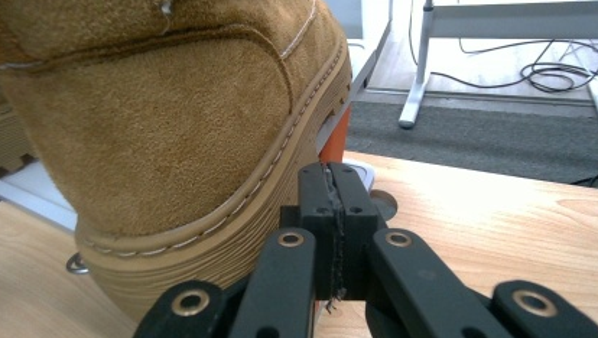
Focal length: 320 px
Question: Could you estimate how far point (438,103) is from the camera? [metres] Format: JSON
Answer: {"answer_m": 1.51}

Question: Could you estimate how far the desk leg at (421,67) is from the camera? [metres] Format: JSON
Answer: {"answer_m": 1.54}

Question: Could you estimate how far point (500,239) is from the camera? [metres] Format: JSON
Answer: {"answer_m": 0.31}

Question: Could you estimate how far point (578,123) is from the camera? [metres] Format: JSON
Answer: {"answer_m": 1.27}

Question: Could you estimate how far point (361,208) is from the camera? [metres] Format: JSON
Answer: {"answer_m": 0.08}

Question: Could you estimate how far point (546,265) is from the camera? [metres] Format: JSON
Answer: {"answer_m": 0.29}

